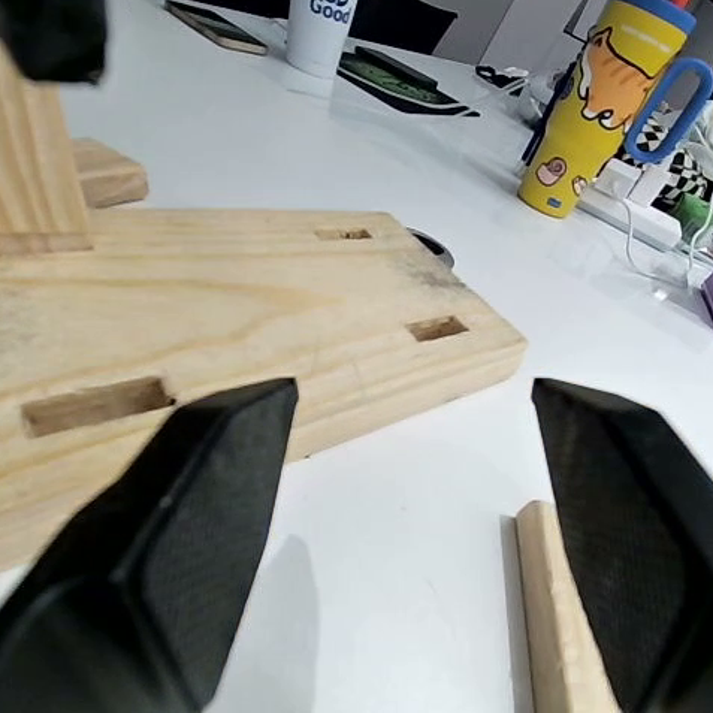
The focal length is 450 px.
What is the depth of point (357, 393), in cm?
16.5
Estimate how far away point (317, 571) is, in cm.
14.0
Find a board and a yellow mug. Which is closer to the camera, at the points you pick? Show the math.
Board: pixel (57, 357), depth: about 13.4 cm
Yellow mug: pixel (625, 69), depth: about 43.2 cm
Depths: 13.4 < 43.2
Answer: board
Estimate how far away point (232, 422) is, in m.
0.075
